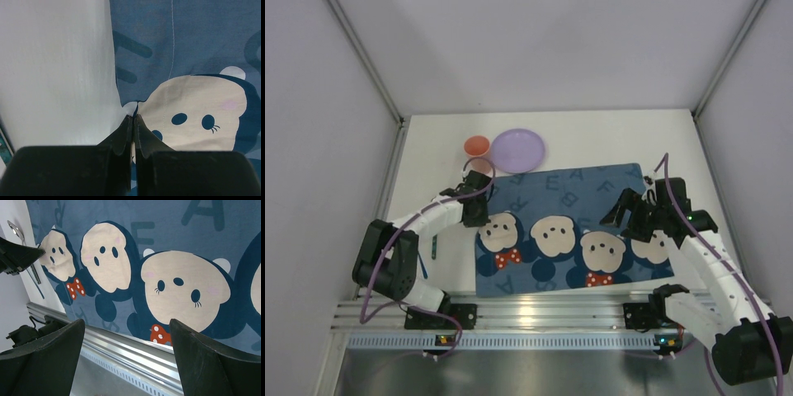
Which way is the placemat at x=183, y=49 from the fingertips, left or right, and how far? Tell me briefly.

Estimate: 0.041 m to the right.

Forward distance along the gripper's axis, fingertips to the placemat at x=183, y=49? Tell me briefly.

About 0.035 m, forward only.

